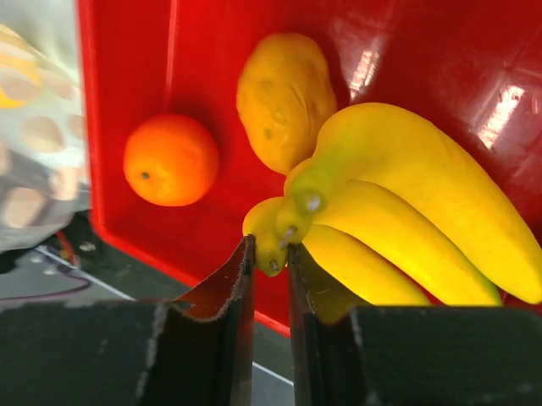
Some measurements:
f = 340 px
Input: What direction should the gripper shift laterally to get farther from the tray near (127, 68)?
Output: right
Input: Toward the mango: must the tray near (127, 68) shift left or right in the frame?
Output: right
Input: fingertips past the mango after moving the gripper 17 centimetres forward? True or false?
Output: true
